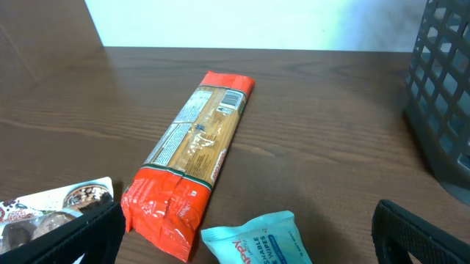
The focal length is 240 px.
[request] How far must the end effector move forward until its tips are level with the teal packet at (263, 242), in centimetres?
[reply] Approx. 5.5 cm
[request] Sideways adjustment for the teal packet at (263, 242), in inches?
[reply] 0.8 in right
